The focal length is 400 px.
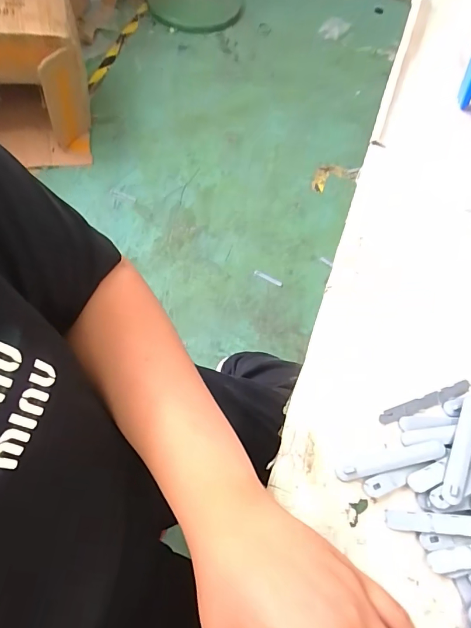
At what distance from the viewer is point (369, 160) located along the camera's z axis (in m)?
0.505

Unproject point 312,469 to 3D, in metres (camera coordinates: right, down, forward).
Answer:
(0.064, 0.132, 0.336)

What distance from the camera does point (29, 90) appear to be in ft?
4.310

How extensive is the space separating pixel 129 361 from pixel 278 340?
88.2cm

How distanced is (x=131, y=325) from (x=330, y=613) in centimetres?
23.3

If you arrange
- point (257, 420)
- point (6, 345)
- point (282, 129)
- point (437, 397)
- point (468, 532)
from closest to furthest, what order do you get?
1. point (6, 345)
2. point (468, 532)
3. point (437, 397)
4. point (257, 420)
5. point (282, 129)

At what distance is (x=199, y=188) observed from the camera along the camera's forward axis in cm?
140.1

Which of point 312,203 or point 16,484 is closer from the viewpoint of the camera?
point 16,484

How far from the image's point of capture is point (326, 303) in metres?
0.415

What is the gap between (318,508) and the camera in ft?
1.066

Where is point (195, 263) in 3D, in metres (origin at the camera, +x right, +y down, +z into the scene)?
(-0.131, -0.155, 1.274)

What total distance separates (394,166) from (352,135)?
1095mm

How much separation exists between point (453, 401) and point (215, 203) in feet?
3.785

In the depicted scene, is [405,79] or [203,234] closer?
[405,79]

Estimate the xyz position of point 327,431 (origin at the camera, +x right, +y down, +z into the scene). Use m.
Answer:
(0.079, 0.105, 0.354)

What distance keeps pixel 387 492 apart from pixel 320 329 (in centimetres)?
15.5

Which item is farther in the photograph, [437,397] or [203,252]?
[203,252]

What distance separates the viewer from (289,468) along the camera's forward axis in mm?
337

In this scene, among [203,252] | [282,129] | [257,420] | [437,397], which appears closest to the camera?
[437,397]

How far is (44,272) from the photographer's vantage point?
277 millimetres

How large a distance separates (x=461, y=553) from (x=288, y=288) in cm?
98.8

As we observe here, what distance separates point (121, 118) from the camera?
160.0cm

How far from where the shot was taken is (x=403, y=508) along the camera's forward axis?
1.077ft
